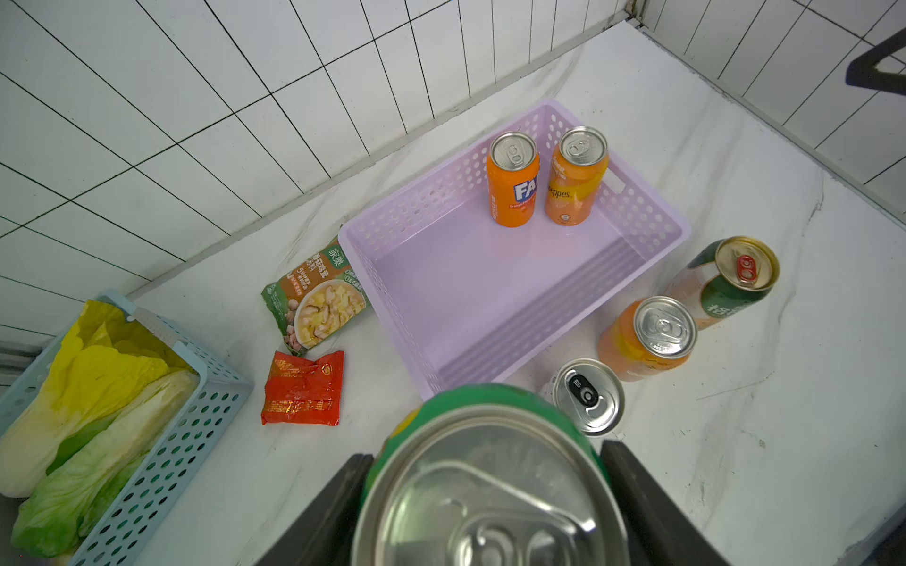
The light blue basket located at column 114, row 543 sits 33.3 cm from the camera.
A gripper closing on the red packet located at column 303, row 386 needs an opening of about 9.3 cm.
